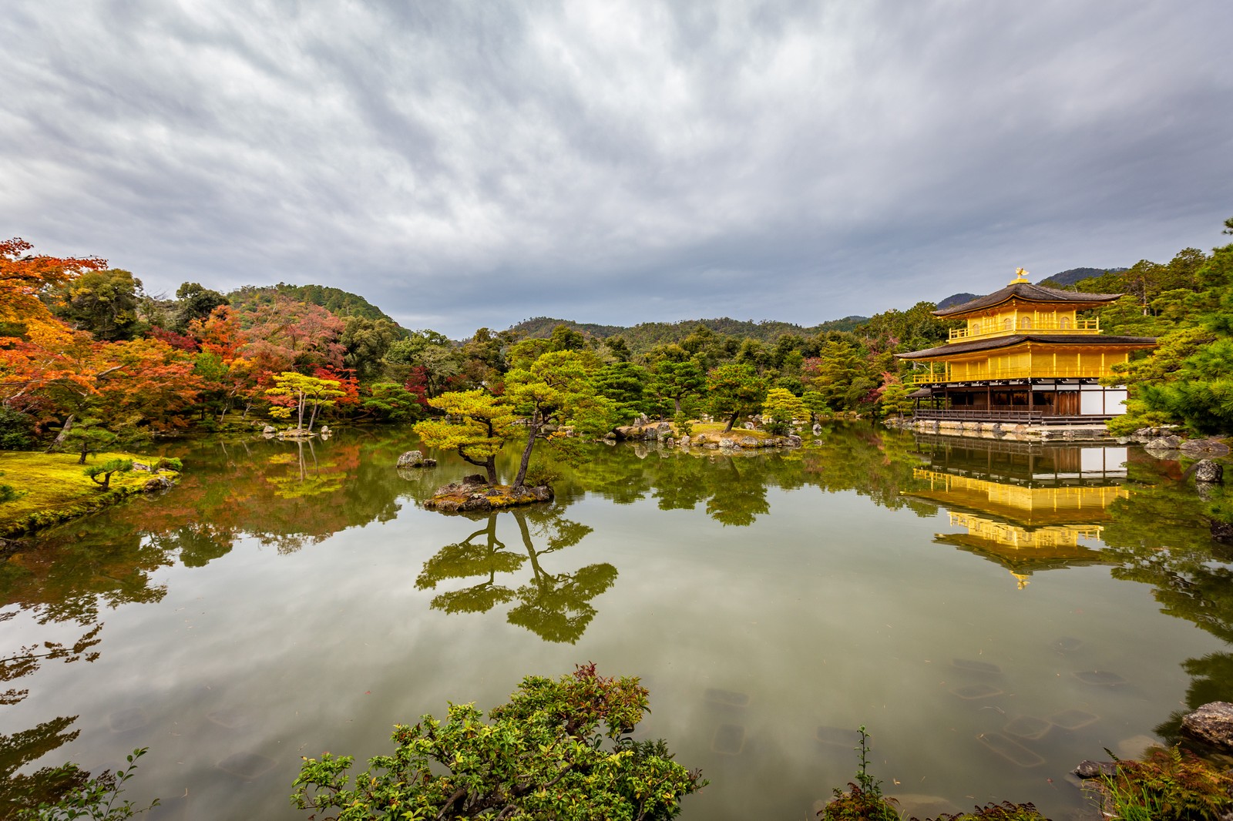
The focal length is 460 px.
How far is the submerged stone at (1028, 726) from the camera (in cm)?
366.4
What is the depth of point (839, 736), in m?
3.629
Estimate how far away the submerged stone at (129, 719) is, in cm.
395.7
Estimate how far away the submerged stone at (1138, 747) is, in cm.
343.6
